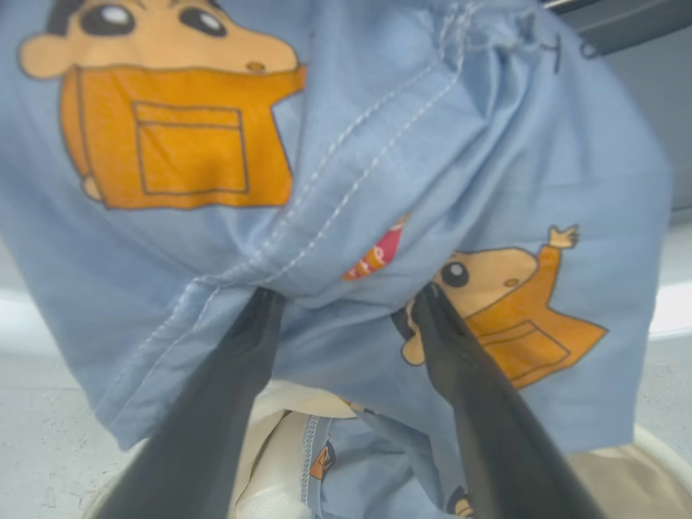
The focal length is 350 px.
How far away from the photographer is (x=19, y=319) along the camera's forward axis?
12.9 centimetres

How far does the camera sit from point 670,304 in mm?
136

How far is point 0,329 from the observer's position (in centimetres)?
12.7

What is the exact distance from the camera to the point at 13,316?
12.8 cm
